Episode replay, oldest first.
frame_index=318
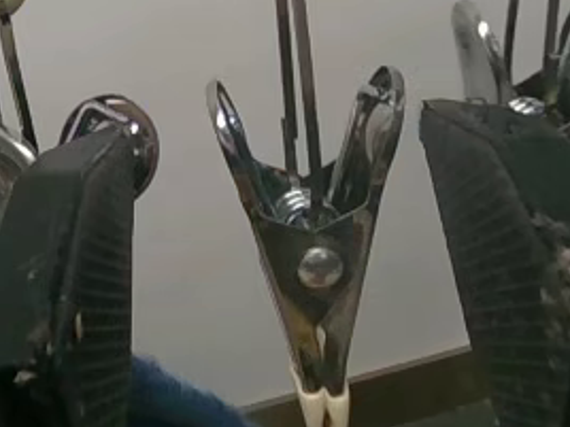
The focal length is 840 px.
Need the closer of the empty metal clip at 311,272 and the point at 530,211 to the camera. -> the point at 530,211
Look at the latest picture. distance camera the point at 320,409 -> approx. 161 millimeters
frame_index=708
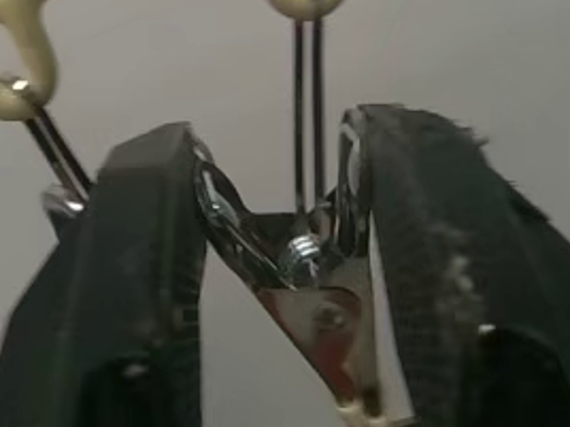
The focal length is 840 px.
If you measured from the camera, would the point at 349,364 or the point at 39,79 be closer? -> the point at 349,364
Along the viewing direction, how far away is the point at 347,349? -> approx. 122 millimeters
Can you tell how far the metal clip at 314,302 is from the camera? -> approx. 117 millimeters
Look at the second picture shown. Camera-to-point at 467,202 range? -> approx. 80 millimeters
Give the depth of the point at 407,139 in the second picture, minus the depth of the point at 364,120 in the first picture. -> -56 millimeters
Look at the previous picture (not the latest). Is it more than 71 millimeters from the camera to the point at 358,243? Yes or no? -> yes
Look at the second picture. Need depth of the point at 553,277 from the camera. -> approx. 74 millimeters
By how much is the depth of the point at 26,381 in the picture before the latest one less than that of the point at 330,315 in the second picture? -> 53 millimeters
